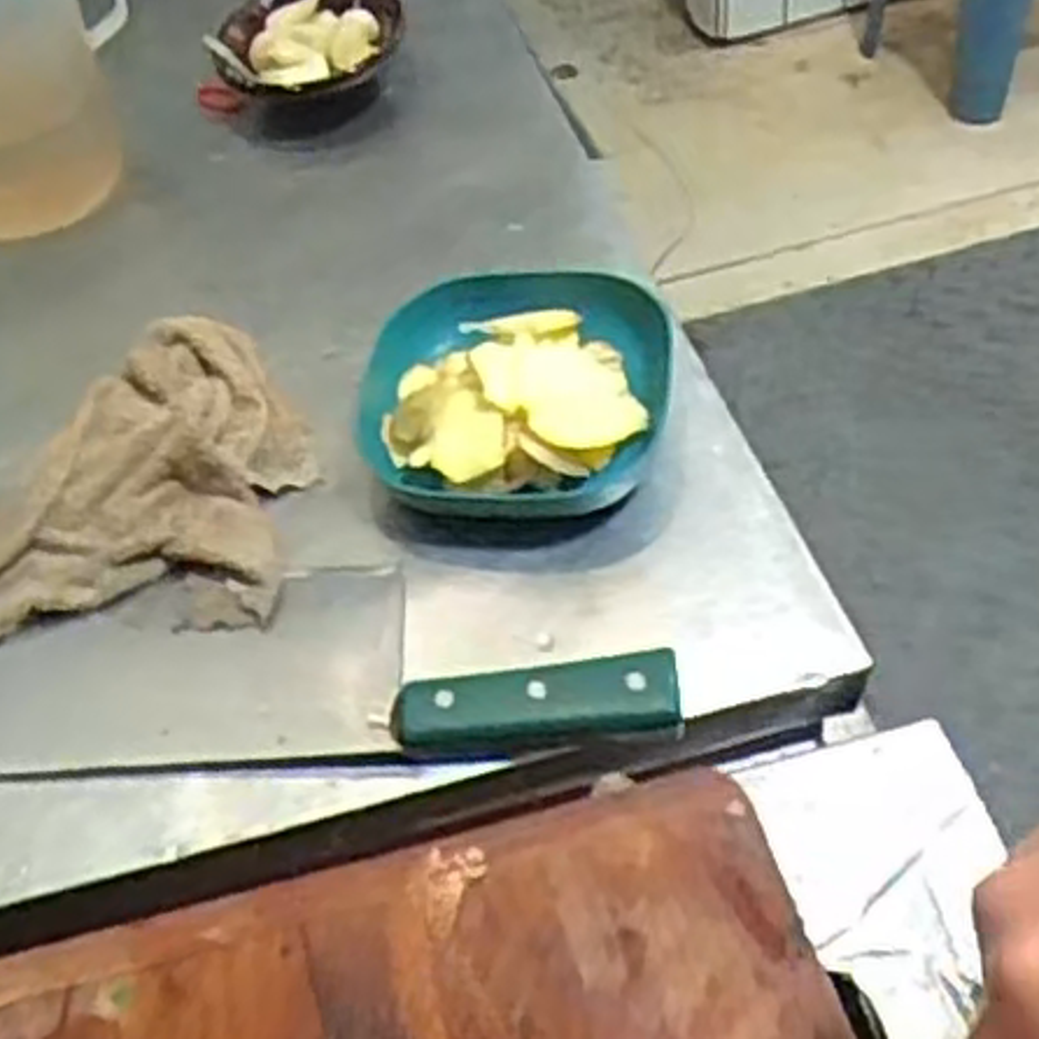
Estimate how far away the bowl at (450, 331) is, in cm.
64.8
